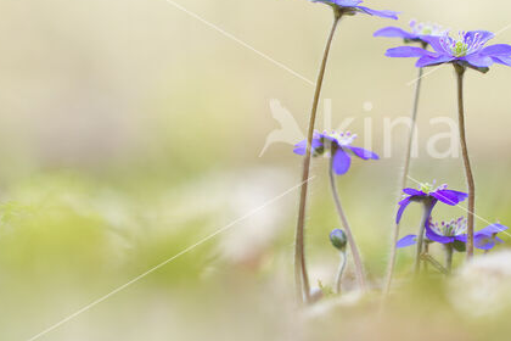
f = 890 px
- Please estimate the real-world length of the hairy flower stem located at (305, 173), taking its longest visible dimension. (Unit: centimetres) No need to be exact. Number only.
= 6
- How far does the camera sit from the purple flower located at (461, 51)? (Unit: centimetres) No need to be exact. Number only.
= 19
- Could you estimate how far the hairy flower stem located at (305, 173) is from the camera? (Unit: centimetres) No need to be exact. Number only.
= 19
